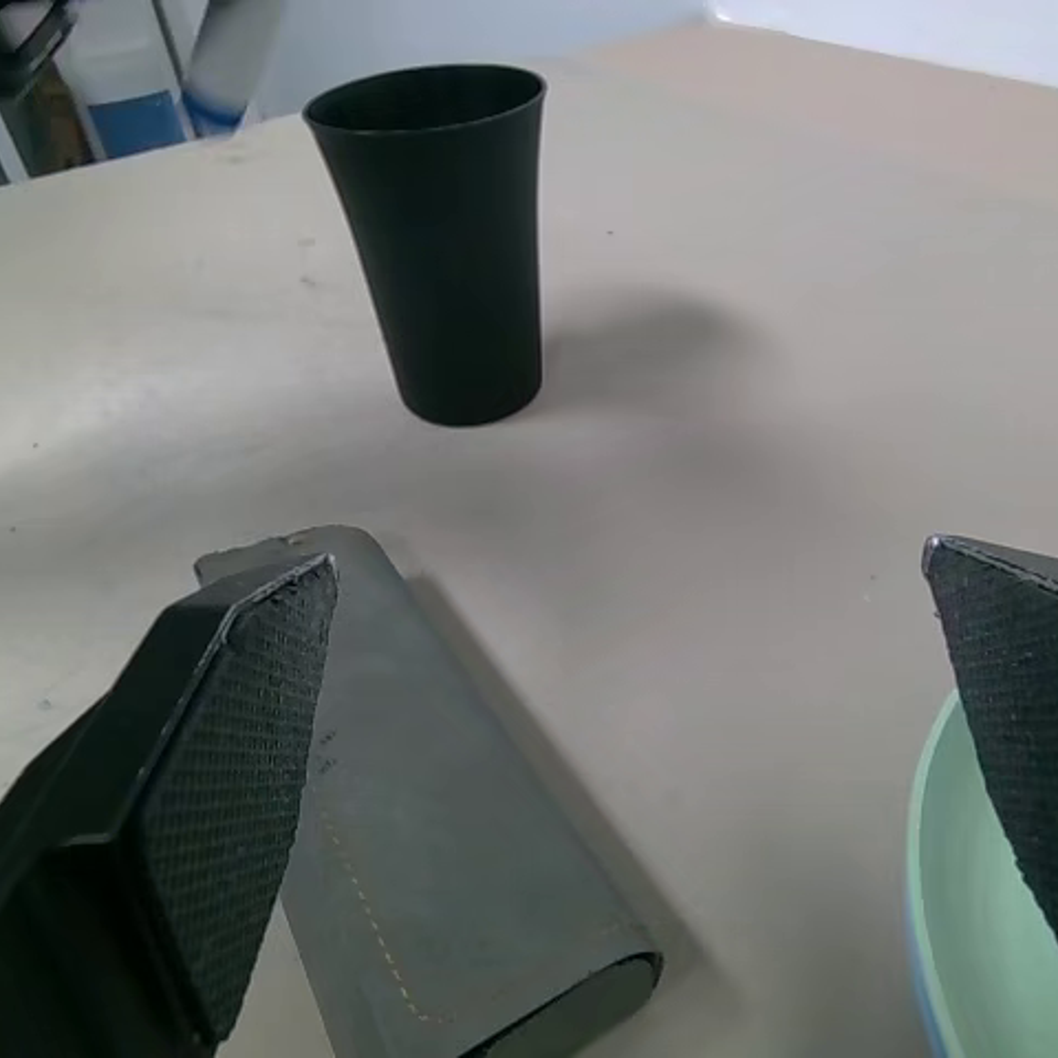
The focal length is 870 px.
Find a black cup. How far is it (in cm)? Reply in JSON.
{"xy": [446, 232], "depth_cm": 28.9}
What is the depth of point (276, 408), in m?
0.360
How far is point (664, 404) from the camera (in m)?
0.338
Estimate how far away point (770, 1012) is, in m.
0.168
